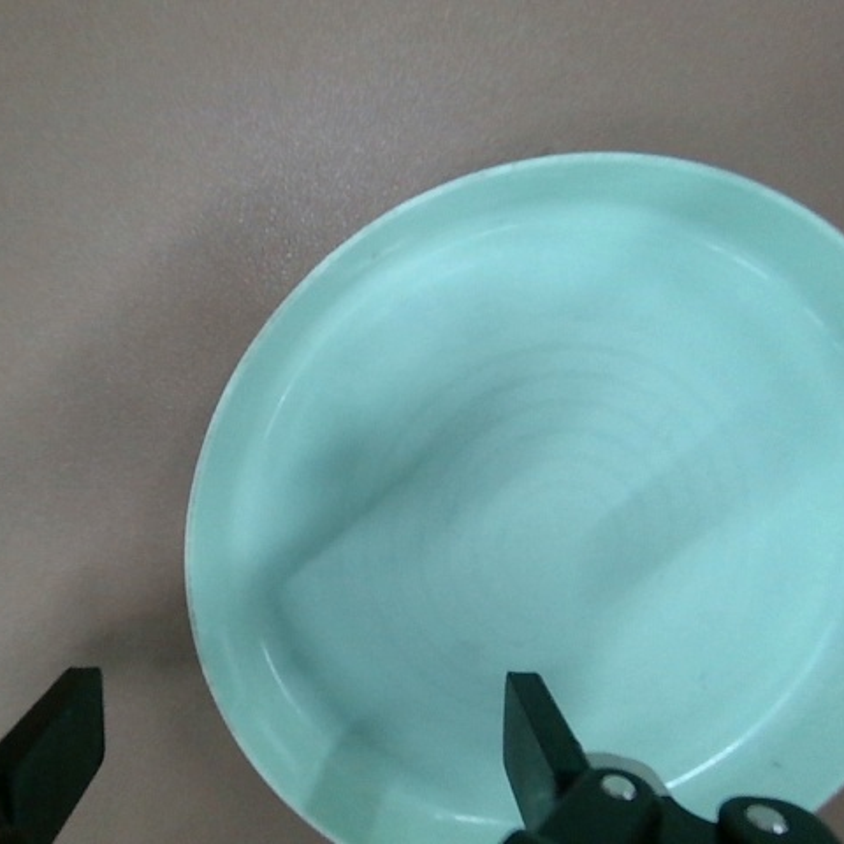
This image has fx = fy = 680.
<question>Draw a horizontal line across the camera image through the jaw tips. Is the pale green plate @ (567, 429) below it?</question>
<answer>no</answer>
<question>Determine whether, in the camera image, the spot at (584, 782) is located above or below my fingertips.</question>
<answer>below</answer>
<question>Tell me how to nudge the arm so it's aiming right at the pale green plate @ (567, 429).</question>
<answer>right: 0.064 meters; up: 0.062 meters</answer>
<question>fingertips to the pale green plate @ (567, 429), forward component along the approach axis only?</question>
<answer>approximately 0.008 meters</answer>
